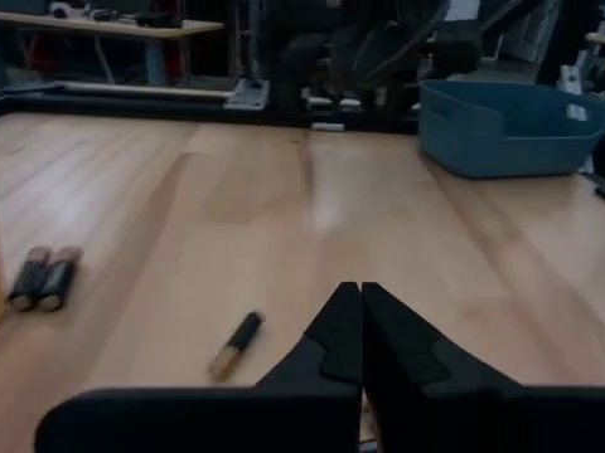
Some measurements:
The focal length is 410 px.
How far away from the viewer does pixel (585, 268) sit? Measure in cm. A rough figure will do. 30 cm.
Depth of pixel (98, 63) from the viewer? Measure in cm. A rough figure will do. 263 cm.
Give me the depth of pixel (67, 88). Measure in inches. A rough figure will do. 24 in.
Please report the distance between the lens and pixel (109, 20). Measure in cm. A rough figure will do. 235 cm.
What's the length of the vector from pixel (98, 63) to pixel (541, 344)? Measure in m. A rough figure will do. 3.00 m.
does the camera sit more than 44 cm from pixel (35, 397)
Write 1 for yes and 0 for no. 0
